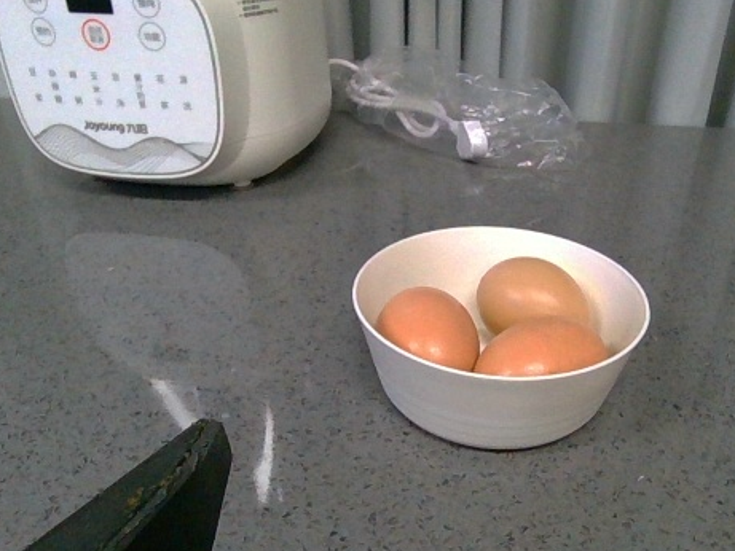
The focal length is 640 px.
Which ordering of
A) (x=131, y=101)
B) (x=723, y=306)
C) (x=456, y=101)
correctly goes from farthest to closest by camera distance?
(x=456, y=101), (x=131, y=101), (x=723, y=306)

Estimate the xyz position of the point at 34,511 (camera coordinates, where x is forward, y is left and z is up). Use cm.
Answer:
(22.8, 11.6, -8.3)

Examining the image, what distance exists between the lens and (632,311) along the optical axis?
0.250m

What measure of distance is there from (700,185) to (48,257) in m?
0.474

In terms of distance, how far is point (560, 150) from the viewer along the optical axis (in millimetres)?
523

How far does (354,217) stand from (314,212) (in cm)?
3.0

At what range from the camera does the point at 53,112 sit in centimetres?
44.9

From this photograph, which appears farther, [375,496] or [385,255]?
[385,255]

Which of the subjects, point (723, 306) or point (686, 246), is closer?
point (723, 306)

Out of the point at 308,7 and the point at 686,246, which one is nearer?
the point at 686,246

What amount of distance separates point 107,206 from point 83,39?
0.114 meters

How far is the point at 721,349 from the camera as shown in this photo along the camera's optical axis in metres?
0.295

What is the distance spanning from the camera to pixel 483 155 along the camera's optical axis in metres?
0.532

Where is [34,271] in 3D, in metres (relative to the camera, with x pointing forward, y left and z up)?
(0.388, 0.194, 0.002)

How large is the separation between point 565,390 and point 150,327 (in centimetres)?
21.2

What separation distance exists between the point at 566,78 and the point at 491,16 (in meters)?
0.109

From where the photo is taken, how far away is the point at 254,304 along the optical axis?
0.346 meters

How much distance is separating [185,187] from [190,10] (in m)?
0.145

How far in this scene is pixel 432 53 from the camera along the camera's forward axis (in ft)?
1.989

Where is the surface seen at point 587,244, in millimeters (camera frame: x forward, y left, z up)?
(400, -142, 20)

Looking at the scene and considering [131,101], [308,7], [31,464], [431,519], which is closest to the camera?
[431,519]

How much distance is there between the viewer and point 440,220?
43.7cm

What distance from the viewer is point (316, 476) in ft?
0.773
